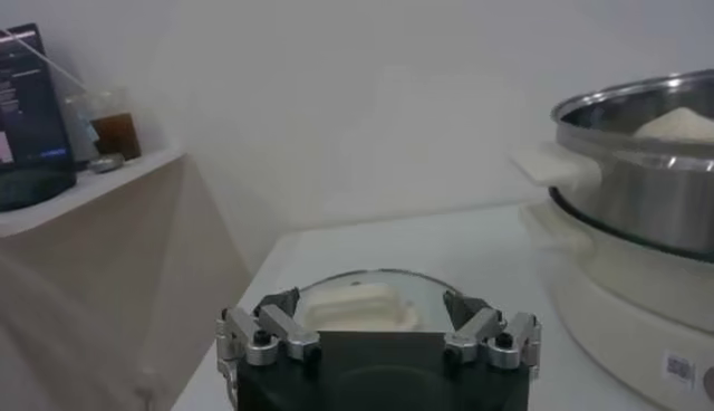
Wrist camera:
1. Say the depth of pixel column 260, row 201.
741 millimeters
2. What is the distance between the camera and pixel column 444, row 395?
123 millimeters
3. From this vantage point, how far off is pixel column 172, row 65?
660 millimeters
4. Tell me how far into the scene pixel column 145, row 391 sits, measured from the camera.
1014 millimeters
